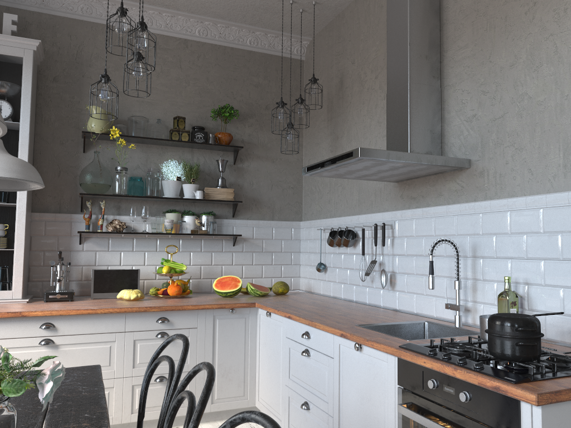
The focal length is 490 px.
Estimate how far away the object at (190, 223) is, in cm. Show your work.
Endpoints: (189, 210), (189, 233)
Actual span ~ 20.4 cm
Apparent span = 233 - 210 = 23 px
Distance from the camera = focal length * actual span / apparent span = 490 * 20.4 / 23 = 434.6 cm
